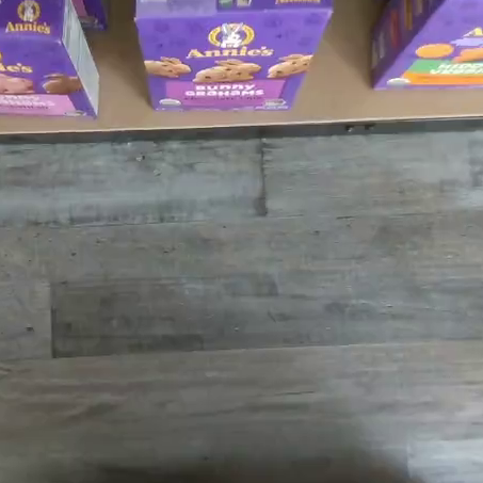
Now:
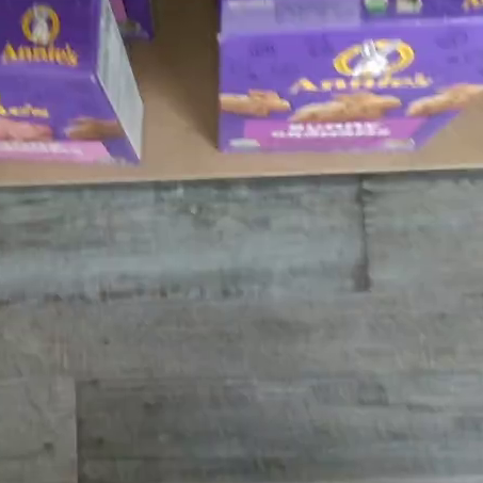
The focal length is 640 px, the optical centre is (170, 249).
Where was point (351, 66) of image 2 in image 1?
[219, 40]
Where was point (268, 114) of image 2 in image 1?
[177, 75]
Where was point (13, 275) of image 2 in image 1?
[3, 206]
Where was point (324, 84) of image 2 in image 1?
[207, 53]
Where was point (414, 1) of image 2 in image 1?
[247, 0]
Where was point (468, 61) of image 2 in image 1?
[289, 37]
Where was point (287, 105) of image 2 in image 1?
[188, 68]
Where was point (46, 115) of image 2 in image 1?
[30, 71]
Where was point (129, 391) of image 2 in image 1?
[90, 290]
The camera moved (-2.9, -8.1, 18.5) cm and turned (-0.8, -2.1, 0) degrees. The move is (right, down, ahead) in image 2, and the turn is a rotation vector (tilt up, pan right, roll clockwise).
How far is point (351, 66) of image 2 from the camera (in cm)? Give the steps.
Match in image 1: (219, 40)
Lens distortion: small
With the camera's turn undone = (219, 40) rotated by (0.8, 2.1, 0) degrees = (243, 29)
Disparity in x = 243 − 351 = -108 px
Pixels from centre = 243 − 170 = 73 px
Depth = (focal length × move right − pixels from centre × move ahead) / disparity = (640 × (-2.9) − 73 × 18.5) / (-108) = (-1856 − 1350.5) / (-108) = -3206.5 / (-108) = 29.7 cm
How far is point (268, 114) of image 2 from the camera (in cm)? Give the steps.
Match in image 1: (177, 75)
Lens distortion: small
With the camera's turn undone = (177, 75) rotated by (0.8, 2.1, 0) degrees = (201, 65)
Disparity in x = 201 − 268 = -67 px
Pixels from centre = 201 − 170 = 31 px
Depth = (focal length × move right − pixels from centre × move ahead) / disparity = (640 × (-2.9) − 31 × 18.5) / (-67) = (-1856 − 573.5) / (-67) = -2429.5 / (-67) = 36.3 cm
